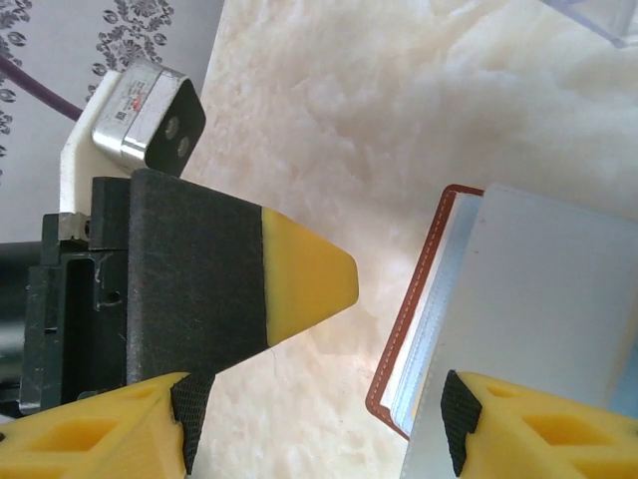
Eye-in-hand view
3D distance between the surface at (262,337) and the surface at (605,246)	104 mm
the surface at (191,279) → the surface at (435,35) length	170 mm
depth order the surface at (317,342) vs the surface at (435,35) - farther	The surface at (317,342)
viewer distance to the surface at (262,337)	96 mm
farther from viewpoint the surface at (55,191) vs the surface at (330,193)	The surface at (55,191)
